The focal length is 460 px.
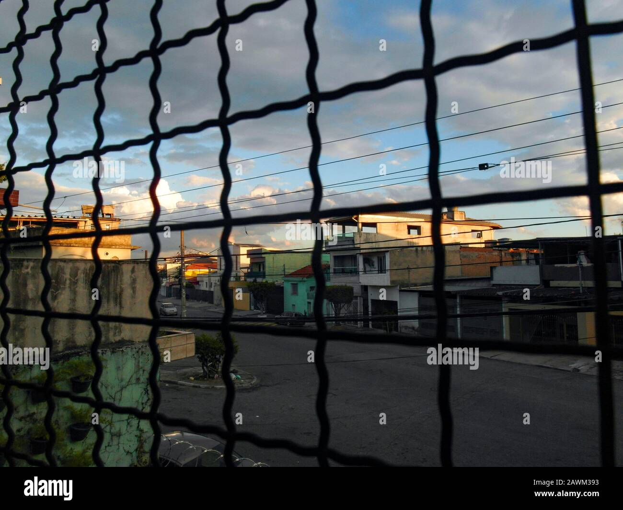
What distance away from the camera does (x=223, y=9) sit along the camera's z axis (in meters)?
1.28

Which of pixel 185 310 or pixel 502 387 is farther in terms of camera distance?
pixel 185 310

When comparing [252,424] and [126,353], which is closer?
[126,353]

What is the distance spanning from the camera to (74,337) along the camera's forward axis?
25.6 feet

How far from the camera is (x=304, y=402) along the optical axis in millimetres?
13898

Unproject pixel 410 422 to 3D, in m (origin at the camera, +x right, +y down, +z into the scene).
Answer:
(2.54, 4.30, 11.70)

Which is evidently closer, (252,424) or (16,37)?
(16,37)

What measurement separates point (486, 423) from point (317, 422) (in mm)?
4277

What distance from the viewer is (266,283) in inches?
1353

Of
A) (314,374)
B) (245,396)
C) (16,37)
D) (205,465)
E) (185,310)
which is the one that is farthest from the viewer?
(185,310)

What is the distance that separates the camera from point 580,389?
46.6ft

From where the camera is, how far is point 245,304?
38.0 meters

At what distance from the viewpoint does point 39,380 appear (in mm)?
7074

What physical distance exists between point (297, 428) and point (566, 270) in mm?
12389

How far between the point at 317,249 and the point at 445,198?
12.7 inches

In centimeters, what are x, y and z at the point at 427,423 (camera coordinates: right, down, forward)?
(295, 429, 1161)

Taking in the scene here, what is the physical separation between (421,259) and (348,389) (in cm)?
1238

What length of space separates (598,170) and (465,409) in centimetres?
1313

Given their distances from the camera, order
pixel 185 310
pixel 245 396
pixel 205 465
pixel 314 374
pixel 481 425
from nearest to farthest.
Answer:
pixel 205 465 < pixel 481 425 < pixel 245 396 < pixel 314 374 < pixel 185 310

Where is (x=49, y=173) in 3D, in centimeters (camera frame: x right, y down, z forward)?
(-100, -31, 174)

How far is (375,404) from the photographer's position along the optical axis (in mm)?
13312

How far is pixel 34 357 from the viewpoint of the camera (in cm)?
204
